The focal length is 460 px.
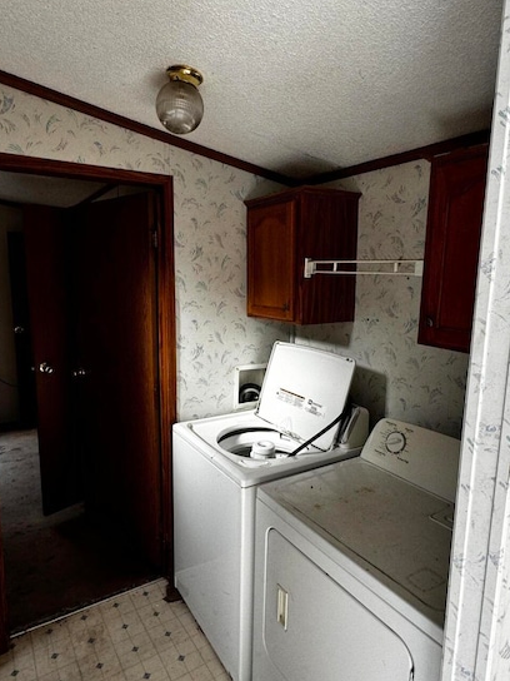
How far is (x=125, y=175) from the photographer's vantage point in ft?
6.49

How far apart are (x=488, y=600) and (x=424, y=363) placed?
1.24 metres

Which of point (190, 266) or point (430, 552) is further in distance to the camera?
point (190, 266)

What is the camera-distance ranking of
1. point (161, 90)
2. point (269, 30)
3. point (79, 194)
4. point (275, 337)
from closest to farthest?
point (269, 30), point (161, 90), point (275, 337), point (79, 194)

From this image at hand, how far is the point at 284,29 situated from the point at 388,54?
30 cm

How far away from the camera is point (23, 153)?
5.77 feet

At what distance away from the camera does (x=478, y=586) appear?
2.78ft

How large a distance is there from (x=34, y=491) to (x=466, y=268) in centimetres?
324

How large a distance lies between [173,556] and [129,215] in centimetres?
174

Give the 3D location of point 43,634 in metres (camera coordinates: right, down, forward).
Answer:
(-0.98, 1.34, 2.09)

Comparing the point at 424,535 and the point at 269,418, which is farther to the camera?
the point at 269,418

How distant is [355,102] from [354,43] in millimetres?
335

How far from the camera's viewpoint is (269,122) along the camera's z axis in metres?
1.76

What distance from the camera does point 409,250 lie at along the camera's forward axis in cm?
198

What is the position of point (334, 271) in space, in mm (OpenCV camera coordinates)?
(362, -322, 2118)

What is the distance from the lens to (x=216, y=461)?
71.8 inches

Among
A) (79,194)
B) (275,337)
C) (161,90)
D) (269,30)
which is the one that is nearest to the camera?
(269,30)

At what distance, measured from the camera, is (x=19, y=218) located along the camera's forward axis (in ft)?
13.6

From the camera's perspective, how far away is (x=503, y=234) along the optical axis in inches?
30.0

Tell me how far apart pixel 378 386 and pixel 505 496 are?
141 centimetres

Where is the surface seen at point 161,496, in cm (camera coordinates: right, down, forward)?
(-48, 79, 232)

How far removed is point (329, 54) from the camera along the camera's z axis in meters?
1.28

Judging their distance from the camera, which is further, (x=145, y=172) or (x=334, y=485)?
(x=145, y=172)
